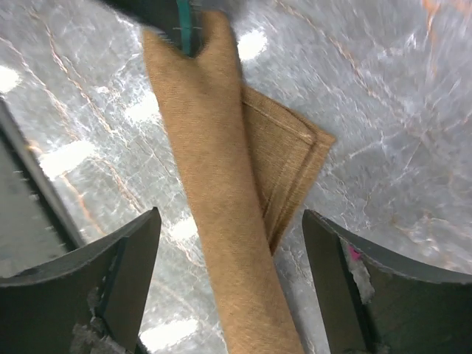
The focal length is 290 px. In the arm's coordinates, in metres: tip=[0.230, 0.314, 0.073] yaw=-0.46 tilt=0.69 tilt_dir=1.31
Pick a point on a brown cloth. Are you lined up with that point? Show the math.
Brown cloth: at (249, 156)
Going straight down, the gripper lands at: (240, 200)
Gap right in the image ~ 0.003 m
Gap up in the image ~ 0.025 m
Image right, in the arm's axes = (cos(yaw), sin(yaw)) = (cos(-0.46), sin(-0.46)) = (0.896, -0.444)
Image up, in the arm's axes = (-sin(yaw), cos(yaw)) = (0.444, 0.896)
Move = gap right * image right + gap up * image up = 0.003 * (0.896, -0.444) + 0.025 * (0.444, 0.896) = (0.014, 0.021) m
Goal = tip + move = (0.230, 0.314) + (0.014, 0.021) = (0.244, 0.335) m
Distance to move = sqrt(0.014**2 + 0.021**2) = 0.025 m
Lined up (within 0.02 m)? 0.025 >= 0.02, so no
